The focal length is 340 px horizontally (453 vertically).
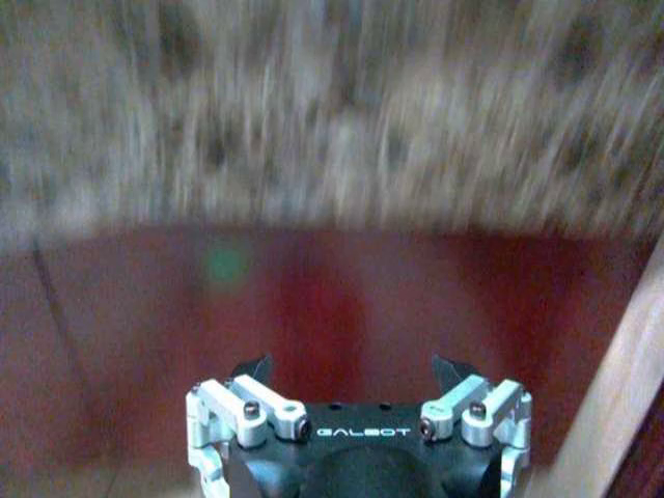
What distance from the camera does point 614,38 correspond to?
296 mm
